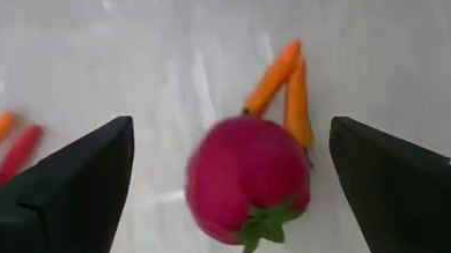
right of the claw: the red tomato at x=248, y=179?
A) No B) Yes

B)

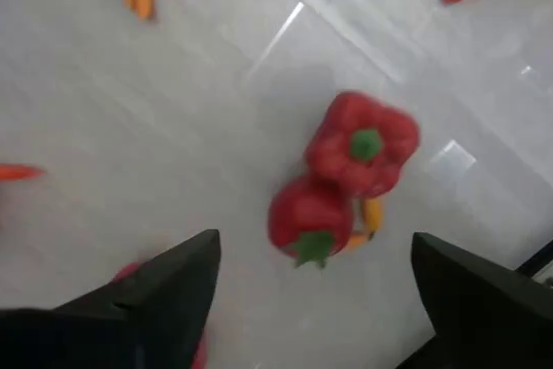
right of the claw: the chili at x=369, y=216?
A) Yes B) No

A)

